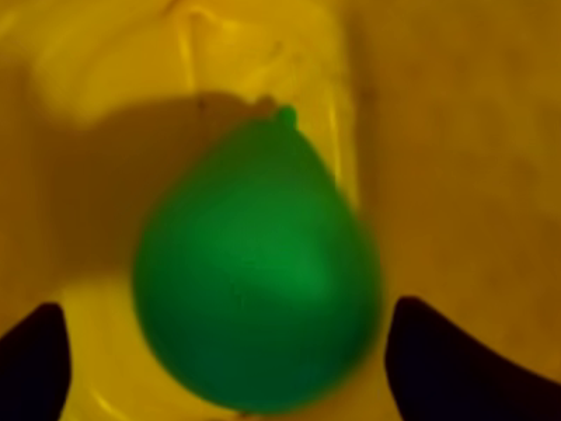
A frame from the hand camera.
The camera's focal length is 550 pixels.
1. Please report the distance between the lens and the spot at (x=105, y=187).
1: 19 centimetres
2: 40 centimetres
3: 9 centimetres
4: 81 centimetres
1
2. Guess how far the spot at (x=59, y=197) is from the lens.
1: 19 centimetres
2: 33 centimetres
1
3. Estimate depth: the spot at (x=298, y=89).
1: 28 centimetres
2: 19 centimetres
2
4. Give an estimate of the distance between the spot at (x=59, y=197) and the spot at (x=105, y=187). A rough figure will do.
2 centimetres
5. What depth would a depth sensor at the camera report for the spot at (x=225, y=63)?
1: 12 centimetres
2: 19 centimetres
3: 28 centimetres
2
